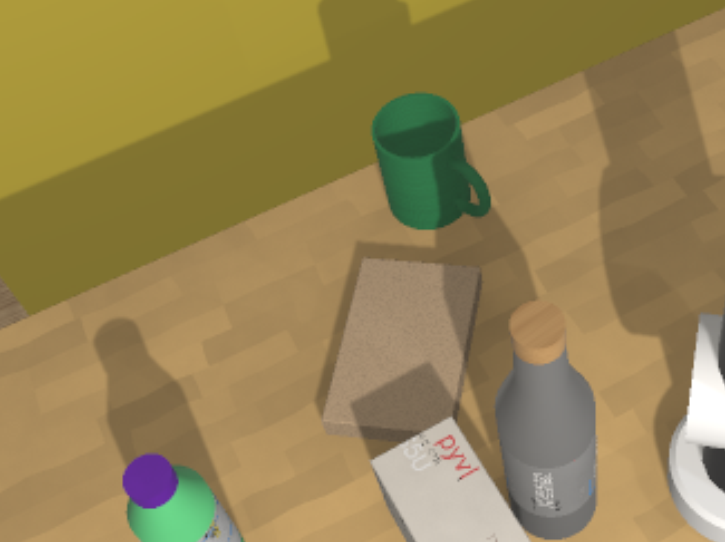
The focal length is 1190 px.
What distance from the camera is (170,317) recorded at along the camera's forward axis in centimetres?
95.3

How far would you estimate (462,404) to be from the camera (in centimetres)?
86.5

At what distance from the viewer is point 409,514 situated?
74.0 cm

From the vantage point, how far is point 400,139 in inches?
37.72

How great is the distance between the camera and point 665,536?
783 millimetres

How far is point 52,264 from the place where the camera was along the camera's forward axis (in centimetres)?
147.1

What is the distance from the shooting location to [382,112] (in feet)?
3.019

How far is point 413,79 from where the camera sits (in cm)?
148.2

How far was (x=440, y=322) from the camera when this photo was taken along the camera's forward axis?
881 millimetres
